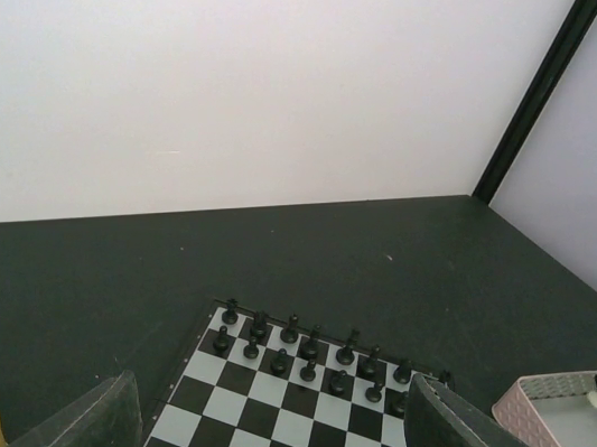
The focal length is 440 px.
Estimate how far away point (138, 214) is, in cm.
62.1
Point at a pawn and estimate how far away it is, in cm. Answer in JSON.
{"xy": [308, 374], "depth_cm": 42.6}
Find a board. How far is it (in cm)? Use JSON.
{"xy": [259, 444], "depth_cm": 36.6}
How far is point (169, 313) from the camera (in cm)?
48.2
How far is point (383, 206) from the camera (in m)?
0.766
